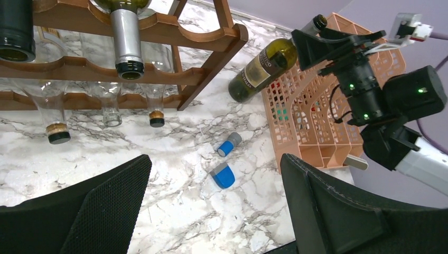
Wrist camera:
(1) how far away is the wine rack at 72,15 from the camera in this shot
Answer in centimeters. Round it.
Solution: 23 cm
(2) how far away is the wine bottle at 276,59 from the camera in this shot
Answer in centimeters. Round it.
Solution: 50 cm
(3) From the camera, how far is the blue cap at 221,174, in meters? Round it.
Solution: 0.52 m
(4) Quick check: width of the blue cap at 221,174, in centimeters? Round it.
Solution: 4 cm
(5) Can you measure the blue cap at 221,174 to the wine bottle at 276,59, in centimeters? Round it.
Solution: 28 cm
